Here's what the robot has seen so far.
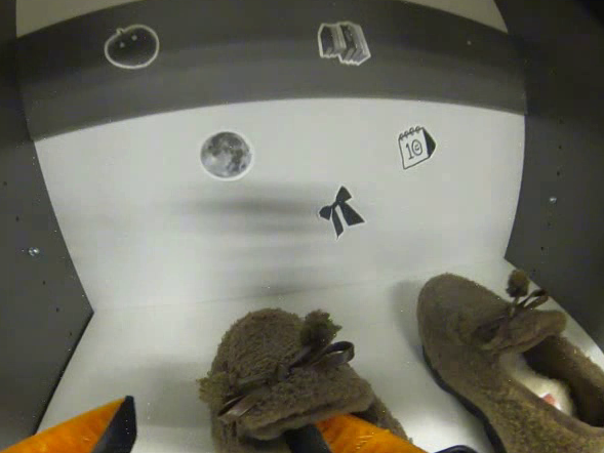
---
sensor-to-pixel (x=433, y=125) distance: 28.2cm
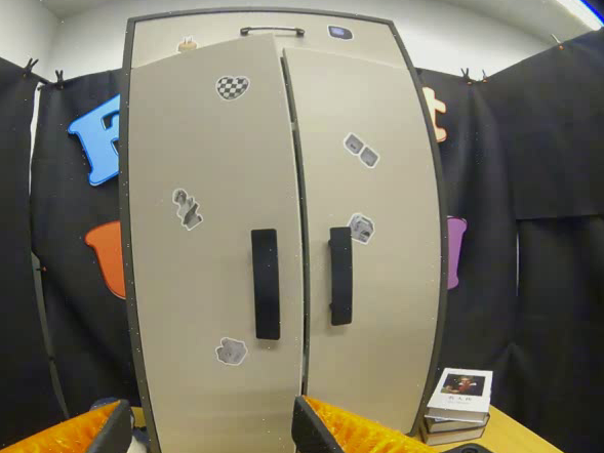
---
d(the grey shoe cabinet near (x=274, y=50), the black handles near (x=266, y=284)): 36.4cm
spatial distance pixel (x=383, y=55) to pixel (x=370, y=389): 67.4cm
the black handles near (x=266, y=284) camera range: 40.0cm
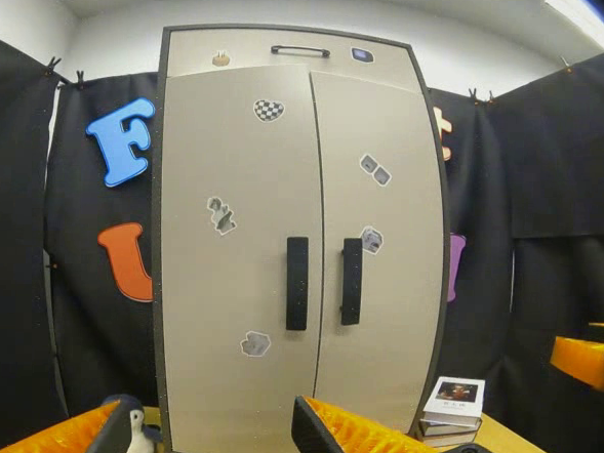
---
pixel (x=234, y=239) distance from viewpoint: 46.9cm
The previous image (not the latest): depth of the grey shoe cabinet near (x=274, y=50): 40.2cm
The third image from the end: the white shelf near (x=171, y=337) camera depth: 26.5cm
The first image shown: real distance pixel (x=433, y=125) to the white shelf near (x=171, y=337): 33.3cm
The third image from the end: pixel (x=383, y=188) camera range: 29.2cm
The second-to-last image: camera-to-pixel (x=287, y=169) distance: 41.3cm
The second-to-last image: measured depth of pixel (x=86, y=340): 87.9cm
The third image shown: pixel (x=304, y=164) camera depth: 49.9cm
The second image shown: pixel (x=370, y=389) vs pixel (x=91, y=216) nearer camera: pixel (x=370, y=389)
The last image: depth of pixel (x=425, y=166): 55.9cm
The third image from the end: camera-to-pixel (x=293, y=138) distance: 25.5cm
